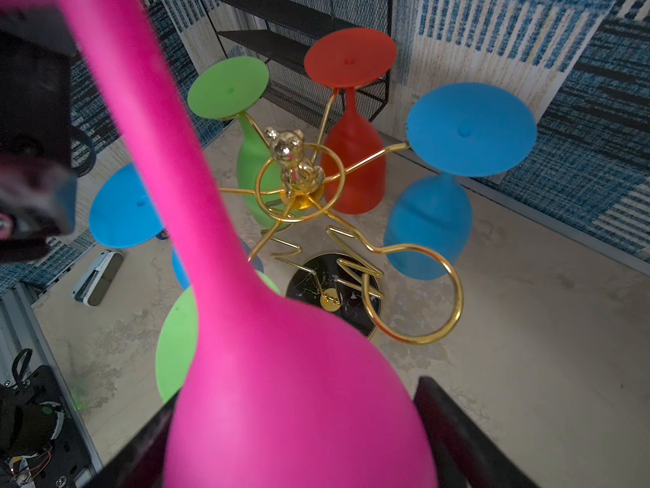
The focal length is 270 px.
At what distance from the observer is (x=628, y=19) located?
0.298m

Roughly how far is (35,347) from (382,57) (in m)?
0.724

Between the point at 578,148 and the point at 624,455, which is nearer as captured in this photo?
the point at 624,455

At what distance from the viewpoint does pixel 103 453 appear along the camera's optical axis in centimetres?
39.8

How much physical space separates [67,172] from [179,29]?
654 millimetres

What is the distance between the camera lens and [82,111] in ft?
1.639

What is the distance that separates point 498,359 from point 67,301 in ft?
2.511

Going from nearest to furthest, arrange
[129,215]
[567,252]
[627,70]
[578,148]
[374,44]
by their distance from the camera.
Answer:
[129,215]
[374,44]
[627,70]
[578,148]
[567,252]

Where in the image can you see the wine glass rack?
(290, 161)

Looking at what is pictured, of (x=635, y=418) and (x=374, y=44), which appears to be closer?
(x=374, y=44)

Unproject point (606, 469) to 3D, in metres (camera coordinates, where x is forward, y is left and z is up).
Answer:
(0.337, -0.322, -0.242)

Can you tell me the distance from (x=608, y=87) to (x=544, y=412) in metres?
0.378

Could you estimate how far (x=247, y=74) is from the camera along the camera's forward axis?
24.1 cm

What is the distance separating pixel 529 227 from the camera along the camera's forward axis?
475mm

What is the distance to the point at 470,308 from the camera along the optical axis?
0.429m

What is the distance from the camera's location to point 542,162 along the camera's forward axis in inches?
17.78

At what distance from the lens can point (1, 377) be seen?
46.3 centimetres

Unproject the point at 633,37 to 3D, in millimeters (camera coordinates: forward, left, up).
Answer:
(304, -321, 202)
